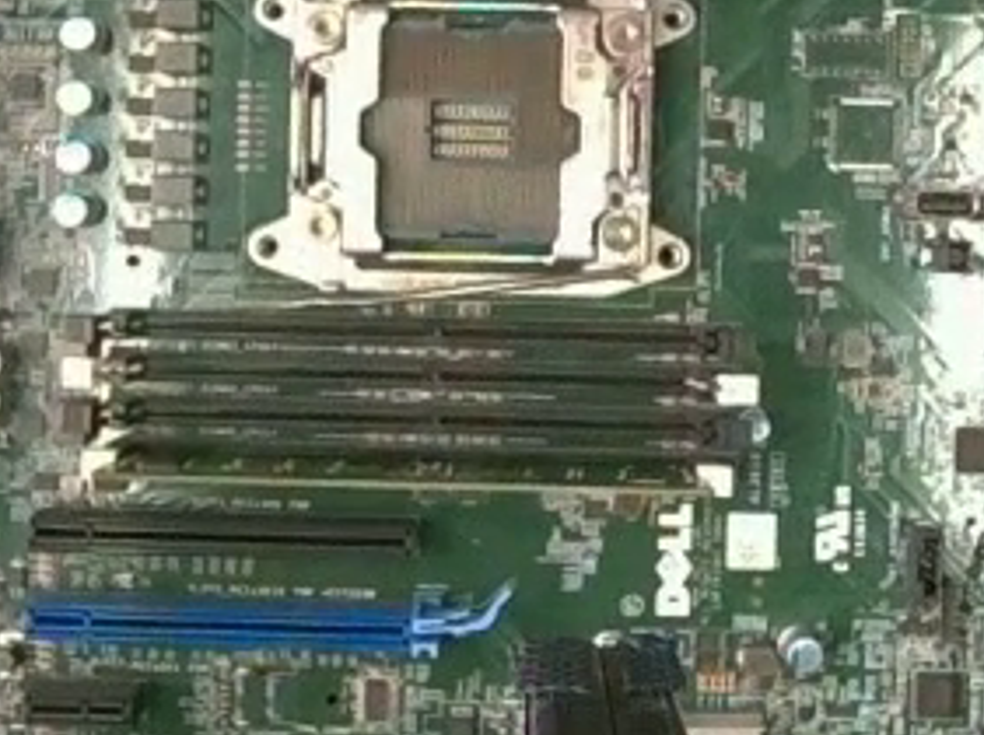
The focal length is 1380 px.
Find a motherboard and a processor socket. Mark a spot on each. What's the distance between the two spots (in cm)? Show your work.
Motherboard: pixel (425, 243), depth ≈ 32.4 cm
Processor socket: pixel (470, 106), depth ≈ 32.5 cm
Difference in the image plane ≈ 3.4 cm
Depth difference = 32.5 - 32.4 = 0.1 cm
Distance = √(difference in the image plane² + depth difference²) = √(3.4² + 0.1²) = 3.4 cm
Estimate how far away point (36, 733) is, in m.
0.328
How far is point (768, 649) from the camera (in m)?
0.326
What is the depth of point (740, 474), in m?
0.326
